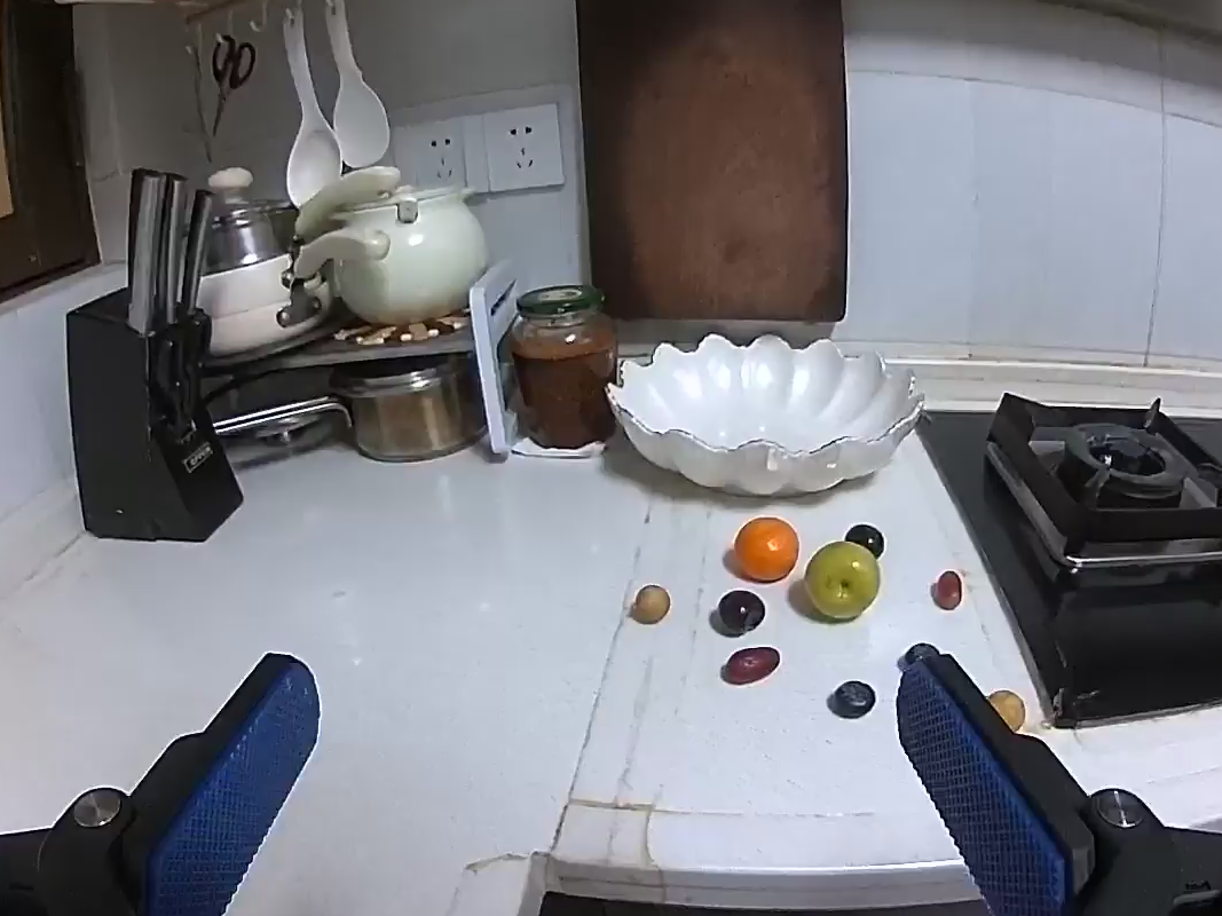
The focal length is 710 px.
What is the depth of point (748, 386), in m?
0.737
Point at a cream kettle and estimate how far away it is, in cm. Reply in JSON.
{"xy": [401, 251], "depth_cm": 62.3}
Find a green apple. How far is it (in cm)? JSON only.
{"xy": [841, 577], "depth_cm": 41.0}
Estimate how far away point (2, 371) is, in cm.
50.4
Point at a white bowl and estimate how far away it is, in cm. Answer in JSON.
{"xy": [764, 417], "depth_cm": 70.4}
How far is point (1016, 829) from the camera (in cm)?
6.8
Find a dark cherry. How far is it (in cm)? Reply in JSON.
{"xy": [739, 613], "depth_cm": 41.6}
